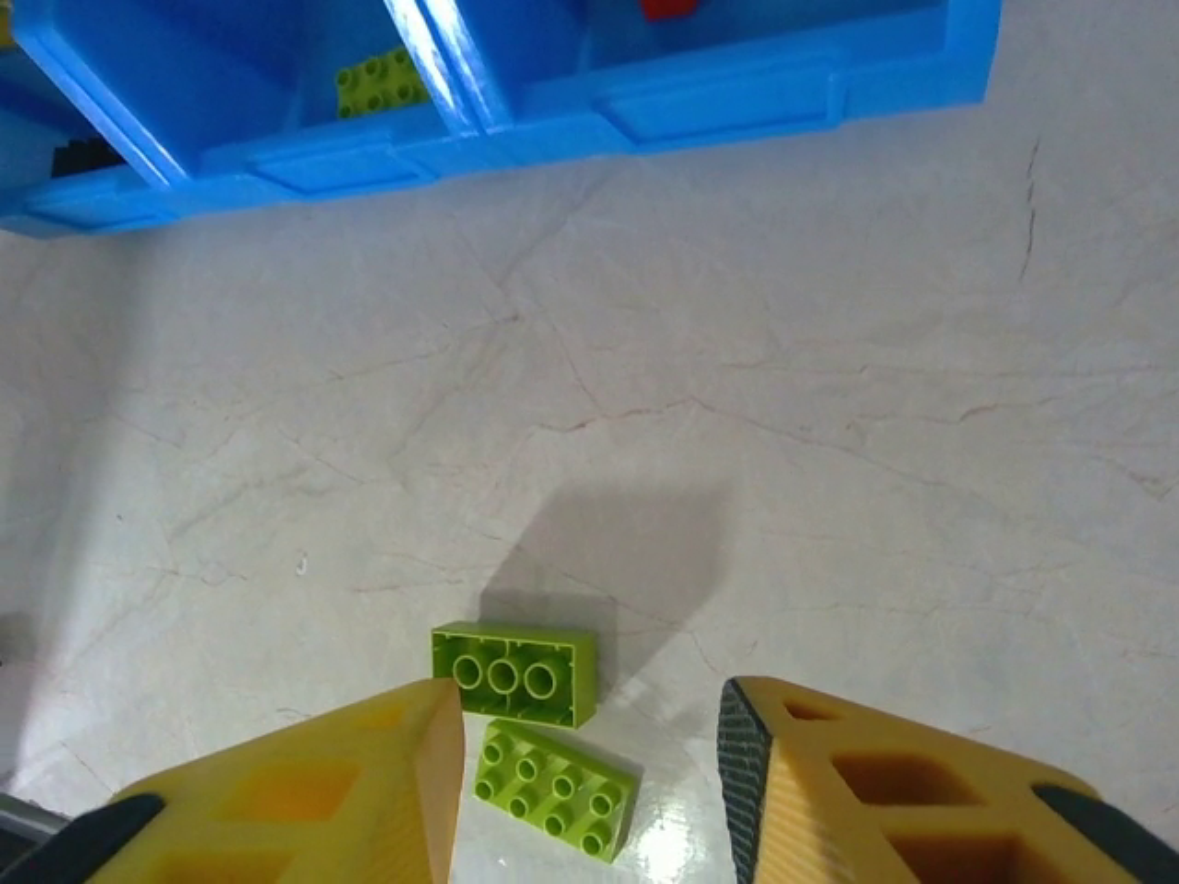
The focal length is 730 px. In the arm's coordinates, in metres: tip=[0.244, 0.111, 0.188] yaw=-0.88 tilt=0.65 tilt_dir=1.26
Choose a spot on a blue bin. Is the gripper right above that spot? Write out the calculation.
Blue bin: pixel (210, 93)
Spot straight below the gripper: (779, 576)
Offset right in the image ≈ -0.222 m
Offset up in the image ≈ 0.203 m
Image right, in the arm's axes = (cos(yaw), sin(yaw)) = (cos(-0.88), sin(-0.88)) = (0.637, -0.771)
Image up, in the arm's axes = (-sin(yaw), cos(yaw)) = (0.771, 0.637)
Move = offset right × image right + offset up × image up = -0.222 × (0.637, -0.771) + 0.203 × (0.771, 0.637) = (0.015, 0.300) m
New position = tip + move = (0.244, 0.111) + (0.015, 0.300) = (0.259, 0.411) m
Length of the move = √(0.015² + 0.300²) = 0.300 m
Lined up (within 0.02 m)? 0.300 ≥ 0.02, so no
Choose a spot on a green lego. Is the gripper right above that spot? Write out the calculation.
Green lego: pixel (522, 673)
Spot straight below the gripper: (779, 576)
Offset right in the image ≈ -0.093 m
Offset up in the image ≈ -0.037 m
Image right, in the arm's axes = (cos(yaw), sin(yaw)) = (cos(-0.88), sin(-0.88)) = (0.637, -0.771)
Image up, in the arm's axes = (-sin(yaw), cos(yaw)) = (0.771, 0.637)
Move = offset right × image right + offset up × image up = -0.093 × (0.637, -0.771) + (-0.037) × (0.771, 0.637) = (-0.088, 0.048) m
New position = tip + move = (0.244, 0.111) + (-0.088, 0.048) = (0.156, 0.159) m
Length of the move = √((-0.088)² + 0.048²) = 0.100 m
Lined up (within 0.02 m)? 0.100 ≥ 0.02, so no
